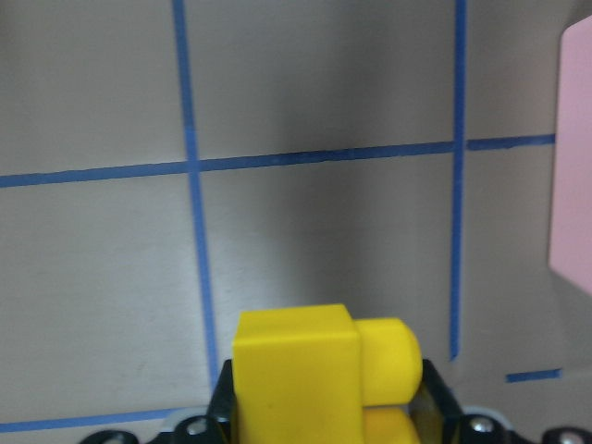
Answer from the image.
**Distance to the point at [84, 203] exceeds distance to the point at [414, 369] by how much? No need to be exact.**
Something like 25 cm.

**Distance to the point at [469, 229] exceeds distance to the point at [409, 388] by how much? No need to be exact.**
Something like 29 cm.

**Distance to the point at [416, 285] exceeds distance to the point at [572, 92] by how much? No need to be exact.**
Something like 7 cm.

